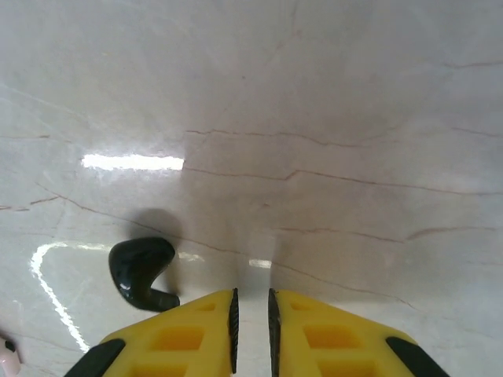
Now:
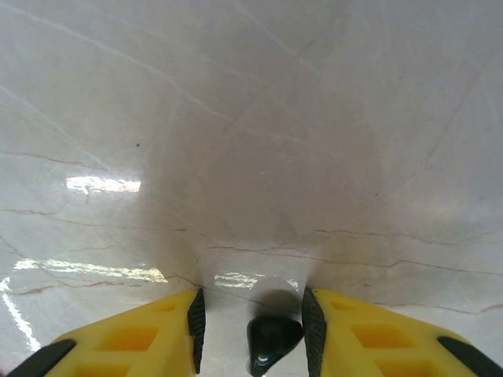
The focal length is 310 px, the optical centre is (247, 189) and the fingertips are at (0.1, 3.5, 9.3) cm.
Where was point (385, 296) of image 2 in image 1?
[291, 220]
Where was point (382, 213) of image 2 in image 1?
[256, 103]
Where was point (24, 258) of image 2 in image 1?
out of view
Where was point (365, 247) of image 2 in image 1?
[249, 152]
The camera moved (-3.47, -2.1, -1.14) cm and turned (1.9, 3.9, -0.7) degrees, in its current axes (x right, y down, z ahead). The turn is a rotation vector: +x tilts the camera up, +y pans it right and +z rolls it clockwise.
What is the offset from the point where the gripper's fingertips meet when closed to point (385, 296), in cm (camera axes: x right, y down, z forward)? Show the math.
In image 1: (291, 220)
Lens distortion: small
Corrected for the turn = (291, 220) rotated by (-1.9, -3.9, 0.7) degrees = (269, 231)
Parallax in x = 269 - 385 = -116 px
Pixels from centre = 269 - 247 = 22 px
Depth = (focal length * move right - pixels from centre * move ahead) / parallax = (310 * (-3.47) - 22 * (-1.14)) / (-116) = (-1075.7 - (-25.08)) / (-116) = -1050.62 / (-116) = 9.1 cm
Right of the camera = (x - centre x) * depth / focal length = (385 - 247) * 9.1 / 310 = 4.1 cm
Down from the camera = (y - centre y) * depth / focal length = (296 - 189) * 9.1 / 310 = 3.1 cm
Offset = (right, down, depth) - fingertips = (4.1, 3.1, 9.1) - (0.1, 3.5, 9.3) = (4.0, -0.4, -0.2) cm
If I closed now, would that point be between the fingertips? maybe
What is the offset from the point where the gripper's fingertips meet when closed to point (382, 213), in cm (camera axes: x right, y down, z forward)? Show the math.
In image 1: (256, 103)
Lens distortion: small
Corrected for the turn = (256, 103) rotated by (-1.9, -3.9, 0.7) degrees = (236, 114)
Parallax in x = 236 - 382 = -146 px
Pixels from centre = 236 - 247 = -11 px
Depth = (focal length * move right - pixels from centre * move ahead) / parallax = (310 * (-3.47) - (-11) * (-1.14)) / (-146) = (-1075.7 - 12.54) / (-146) = -1088.24 / (-146) = 7.5 cm
Right of the camera = (x - centre x) * depth / focal length = (382 - 247) * 7.5 / 310 = 3.3 cm
Down from the camera = (y - centre y) * depth / focal length = (213 - 189) * 7.5 / 310 = 0.6 cm
Offset = (right, down, depth) - fingertips = (3.3, 0.6, 7.5) - (0.1, 3.5, 9.3) = (3.2, -2.9, -1.8) cm
If I closed now, would that point be between the fingertips? no
